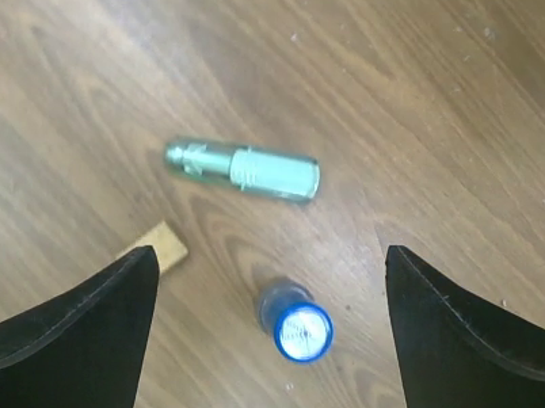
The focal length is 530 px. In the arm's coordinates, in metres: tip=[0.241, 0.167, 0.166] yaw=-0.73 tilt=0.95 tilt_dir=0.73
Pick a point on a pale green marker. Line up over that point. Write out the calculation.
Pale green marker: pixel (258, 171)
Where the gripper would land: (236, 241)
Offset right in the image ≈ 0.011 m
Offset up in the image ≈ 0.038 m
Image right, in the arm's axes = (cos(yaw), sin(yaw)) = (cos(-0.73), sin(-0.73)) = (0.745, -0.667)
Image up, in the arm's axes = (-sin(yaw), cos(yaw)) = (0.667, 0.745)
Move = offset right × image right + offset up × image up = 0.011 × (0.745, -0.667) + 0.038 × (0.667, 0.745) = (0.034, 0.021) m
Goal = tip + move = (0.241, 0.167) + (0.034, 0.021) = (0.275, 0.188) m
Length of the move = √(0.034² + 0.021²) = 0.040 m
Lined up before moving (within 0.02 m)? 0.040 ≥ 0.02, so no
